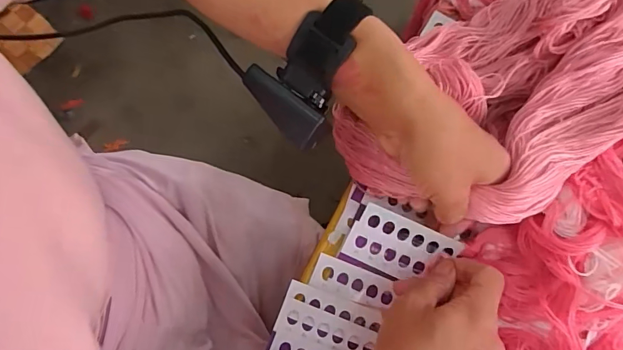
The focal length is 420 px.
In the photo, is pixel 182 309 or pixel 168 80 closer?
pixel 182 309

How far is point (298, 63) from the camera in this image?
287 mm

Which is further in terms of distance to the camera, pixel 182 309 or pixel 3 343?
pixel 182 309

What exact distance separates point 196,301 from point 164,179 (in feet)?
0.444

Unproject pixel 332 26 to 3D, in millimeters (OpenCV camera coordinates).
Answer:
(13, -91, 266)

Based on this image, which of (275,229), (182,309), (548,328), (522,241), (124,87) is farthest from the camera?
(124,87)

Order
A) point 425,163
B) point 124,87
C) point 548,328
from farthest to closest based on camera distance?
point 124,87 > point 548,328 > point 425,163

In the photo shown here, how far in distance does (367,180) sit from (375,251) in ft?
0.213

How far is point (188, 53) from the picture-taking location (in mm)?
1113

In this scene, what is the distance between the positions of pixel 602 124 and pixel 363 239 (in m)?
0.195

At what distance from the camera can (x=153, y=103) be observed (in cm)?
109.3

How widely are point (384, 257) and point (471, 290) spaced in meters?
0.082

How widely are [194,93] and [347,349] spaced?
2.962ft

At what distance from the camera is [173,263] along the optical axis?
0.386 m

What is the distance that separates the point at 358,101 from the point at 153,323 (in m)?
0.253

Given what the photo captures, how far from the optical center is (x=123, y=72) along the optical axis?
1094mm

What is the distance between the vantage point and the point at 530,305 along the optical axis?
0.311m

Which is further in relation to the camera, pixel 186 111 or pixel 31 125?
pixel 186 111

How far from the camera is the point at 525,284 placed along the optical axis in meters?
0.322

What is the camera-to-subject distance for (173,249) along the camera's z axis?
0.397 meters

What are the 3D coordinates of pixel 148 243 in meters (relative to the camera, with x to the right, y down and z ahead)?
(-0.146, 0.061, 0.373)

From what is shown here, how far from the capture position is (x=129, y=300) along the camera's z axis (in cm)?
34.2

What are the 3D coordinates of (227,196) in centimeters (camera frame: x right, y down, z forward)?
(-9.4, 2.5, 46.6)
